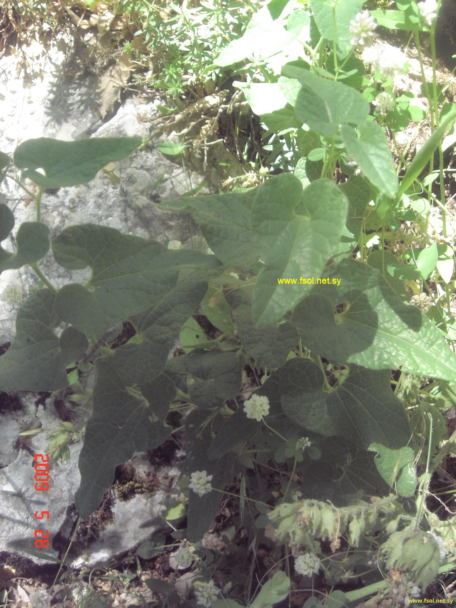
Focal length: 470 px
- How far back from the lens is the narrow green leaf at pixel (116,432)?
- around 0.348 metres
- How much distance lies between the large green leaf at pixel (117,275) and the small white flower at pixel (363,30), point to point?
- around 0.236 metres
- depth from camera for the small white flower at pixel (363,30)
- around 0.323 metres
- Which has the larger distance to the camera, point (271,43) or the large green leaf at pixel (117,275)?
- point (271,43)
- Tell me the distance between point (183,307) and the narrow green leaf at pixel (116,432).
- around 0.109 metres
- Which of these is closer to the viewer: point (169,125) or point (183,307)?
- point (183,307)
